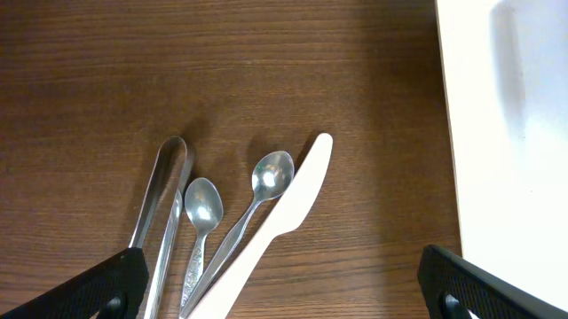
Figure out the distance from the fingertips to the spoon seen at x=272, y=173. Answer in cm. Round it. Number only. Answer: 11
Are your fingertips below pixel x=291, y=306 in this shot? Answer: no
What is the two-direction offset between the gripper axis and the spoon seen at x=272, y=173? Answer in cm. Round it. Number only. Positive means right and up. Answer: [-1, -2]
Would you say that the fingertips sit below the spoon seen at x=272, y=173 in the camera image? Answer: yes
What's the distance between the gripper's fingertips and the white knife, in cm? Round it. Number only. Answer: 11
